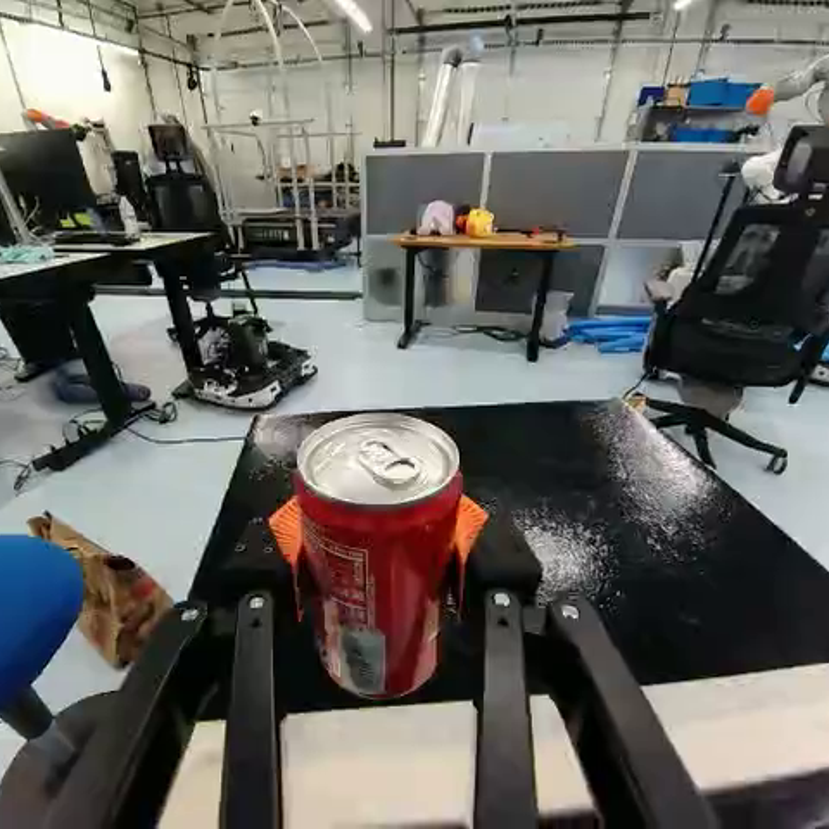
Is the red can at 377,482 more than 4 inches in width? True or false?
false
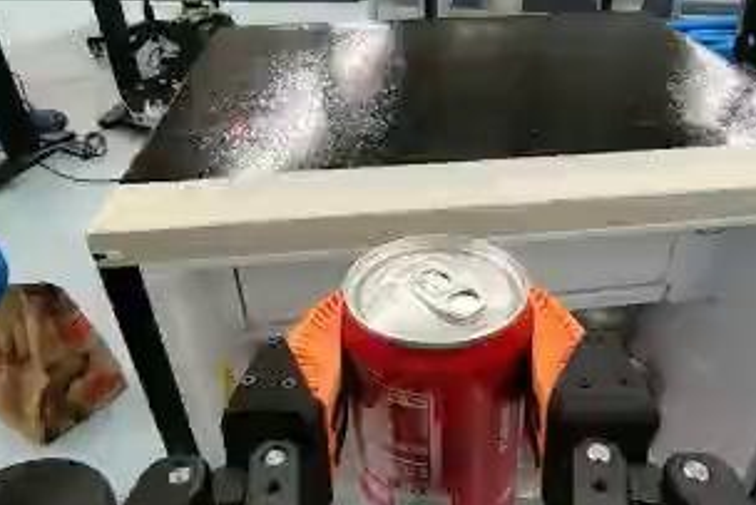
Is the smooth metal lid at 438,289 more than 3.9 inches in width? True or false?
false
